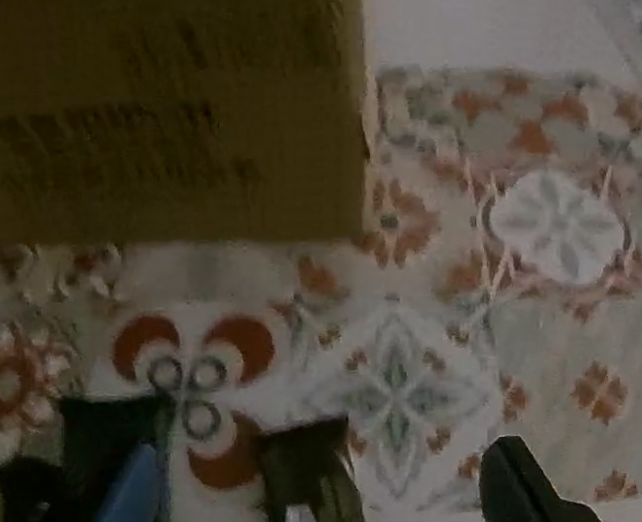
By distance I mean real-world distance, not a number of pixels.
dist point x=245, y=161 to point x=300, y=492?
roughly 0.135 m
what depth is point x=244, y=446 at
It's 0.231 m away.
Is the gap between the camera and point x=346, y=139 smaller than 0.1 m?
no
In this photo, does point x=300, y=492 lie less than 0.39 m from the point the shot was taken from?
yes
Where along the depth axis is point x=390, y=437, counting from the camera?
Point x=390, y=437 sits about 0.231 m away.
Judge whether point x=85, y=151 lies more than 0.6 m away from the camera.
no
